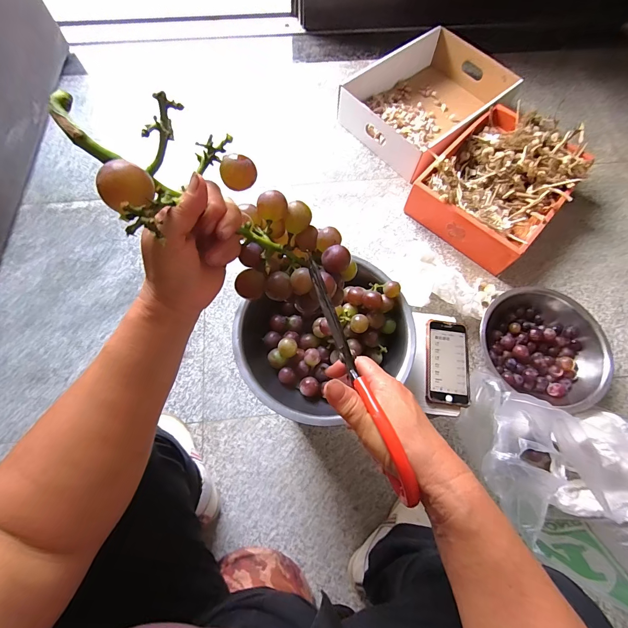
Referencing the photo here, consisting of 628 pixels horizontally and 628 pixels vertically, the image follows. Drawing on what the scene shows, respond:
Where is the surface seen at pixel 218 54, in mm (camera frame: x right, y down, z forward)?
(-320, -871, 1091)

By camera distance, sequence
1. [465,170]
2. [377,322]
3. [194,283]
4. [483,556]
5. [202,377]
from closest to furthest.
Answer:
[483,556], [194,283], [377,322], [202,377], [465,170]

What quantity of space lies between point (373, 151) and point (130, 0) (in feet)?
5.698

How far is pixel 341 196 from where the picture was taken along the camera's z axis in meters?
0.892

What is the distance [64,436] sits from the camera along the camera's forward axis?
0.223 metres

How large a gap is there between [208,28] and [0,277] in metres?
1.047

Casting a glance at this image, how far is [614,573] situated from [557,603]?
0.457 metres

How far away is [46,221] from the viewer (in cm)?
86.6

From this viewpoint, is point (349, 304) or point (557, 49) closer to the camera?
point (349, 304)

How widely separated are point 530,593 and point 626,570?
19.38 inches

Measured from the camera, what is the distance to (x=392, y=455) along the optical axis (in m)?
0.229

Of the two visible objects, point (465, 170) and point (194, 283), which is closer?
point (194, 283)

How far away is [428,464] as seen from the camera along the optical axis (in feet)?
0.735

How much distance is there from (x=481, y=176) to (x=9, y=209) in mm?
1254

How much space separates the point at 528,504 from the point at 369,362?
356mm

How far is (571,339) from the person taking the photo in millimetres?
714

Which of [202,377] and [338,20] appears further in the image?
[338,20]

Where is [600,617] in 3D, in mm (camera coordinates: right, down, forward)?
(235, 250, 267)

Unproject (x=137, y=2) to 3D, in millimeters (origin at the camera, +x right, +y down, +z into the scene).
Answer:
(-916, -1611, 1683)

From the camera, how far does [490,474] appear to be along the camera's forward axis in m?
0.493

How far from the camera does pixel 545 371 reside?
701mm

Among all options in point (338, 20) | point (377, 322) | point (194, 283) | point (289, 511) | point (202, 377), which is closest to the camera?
point (194, 283)

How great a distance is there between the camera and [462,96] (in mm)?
1029
